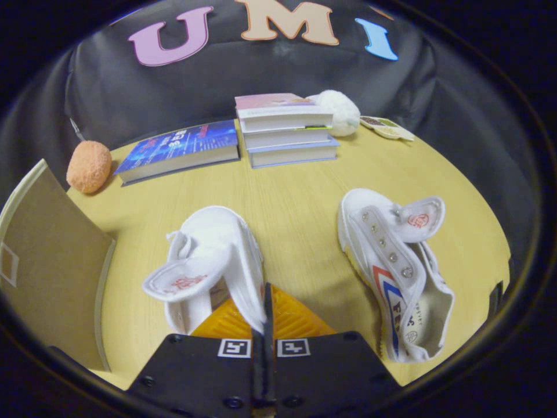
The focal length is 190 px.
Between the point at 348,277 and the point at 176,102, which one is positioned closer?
the point at 348,277

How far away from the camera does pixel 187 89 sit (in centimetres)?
47.0

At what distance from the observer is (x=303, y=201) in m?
0.265

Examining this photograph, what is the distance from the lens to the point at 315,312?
15.6 cm

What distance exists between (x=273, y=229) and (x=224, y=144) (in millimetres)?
202

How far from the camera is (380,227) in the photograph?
15.2cm

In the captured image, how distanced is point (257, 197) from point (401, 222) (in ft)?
0.636

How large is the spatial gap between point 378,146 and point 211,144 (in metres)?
0.383

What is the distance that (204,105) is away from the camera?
0.541 m

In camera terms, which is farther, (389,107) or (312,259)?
(389,107)

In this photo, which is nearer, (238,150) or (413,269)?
(413,269)

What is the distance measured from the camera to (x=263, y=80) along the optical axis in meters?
0.510

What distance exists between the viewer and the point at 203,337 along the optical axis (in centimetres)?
7.0

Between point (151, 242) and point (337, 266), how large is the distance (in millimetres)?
238

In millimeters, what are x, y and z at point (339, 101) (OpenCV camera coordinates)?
(139, -271, 339)

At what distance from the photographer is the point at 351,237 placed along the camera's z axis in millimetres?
187

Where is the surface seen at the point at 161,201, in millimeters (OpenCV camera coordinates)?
(-189, -15, 267)
